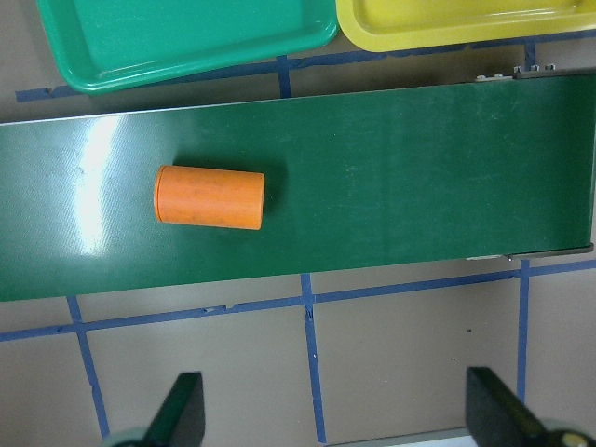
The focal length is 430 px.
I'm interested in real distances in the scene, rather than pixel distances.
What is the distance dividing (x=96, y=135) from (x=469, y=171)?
1.009 feet

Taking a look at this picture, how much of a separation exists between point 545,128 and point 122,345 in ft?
1.52

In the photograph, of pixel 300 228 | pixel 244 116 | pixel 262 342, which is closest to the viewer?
pixel 244 116

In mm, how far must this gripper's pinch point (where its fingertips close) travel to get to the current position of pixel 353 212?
222

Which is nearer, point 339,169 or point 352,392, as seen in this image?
point 339,169

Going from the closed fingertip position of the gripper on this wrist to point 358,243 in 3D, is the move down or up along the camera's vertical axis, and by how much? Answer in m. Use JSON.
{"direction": "up", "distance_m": 0.040}

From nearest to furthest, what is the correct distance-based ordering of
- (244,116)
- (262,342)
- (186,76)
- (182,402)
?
(182,402) → (244,116) → (186,76) → (262,342)

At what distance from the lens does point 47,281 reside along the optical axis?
1.215ft

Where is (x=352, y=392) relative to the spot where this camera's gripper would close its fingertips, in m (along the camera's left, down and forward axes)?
(-0.049, 0.137, 0.337)

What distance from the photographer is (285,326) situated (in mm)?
472

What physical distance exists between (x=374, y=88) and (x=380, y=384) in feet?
1.07

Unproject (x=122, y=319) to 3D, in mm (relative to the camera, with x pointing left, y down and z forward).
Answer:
(189, 103, 461)

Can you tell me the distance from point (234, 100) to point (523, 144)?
26.0 cm

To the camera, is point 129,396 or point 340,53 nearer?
point 340,53

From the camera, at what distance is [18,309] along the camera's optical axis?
1.488 feet

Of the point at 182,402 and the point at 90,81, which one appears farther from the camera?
the point at 90,81

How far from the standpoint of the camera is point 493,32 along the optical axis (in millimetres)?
377

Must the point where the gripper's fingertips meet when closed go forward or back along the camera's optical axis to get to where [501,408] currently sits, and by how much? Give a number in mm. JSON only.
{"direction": "back", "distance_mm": 41}

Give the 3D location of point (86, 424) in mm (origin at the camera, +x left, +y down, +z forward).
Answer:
(244, 229, 493)

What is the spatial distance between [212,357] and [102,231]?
19.4 centimetres

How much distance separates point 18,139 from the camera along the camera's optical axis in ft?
1.13

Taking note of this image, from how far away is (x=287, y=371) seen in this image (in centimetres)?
48.6

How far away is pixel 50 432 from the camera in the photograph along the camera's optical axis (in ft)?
1.62

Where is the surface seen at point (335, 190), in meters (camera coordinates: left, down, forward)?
(-0.030, -0.028, 0.364)

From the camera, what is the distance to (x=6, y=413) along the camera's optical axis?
48.5 cm

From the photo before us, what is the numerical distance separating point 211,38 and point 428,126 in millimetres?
209

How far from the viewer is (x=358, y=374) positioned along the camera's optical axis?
49.2 cm
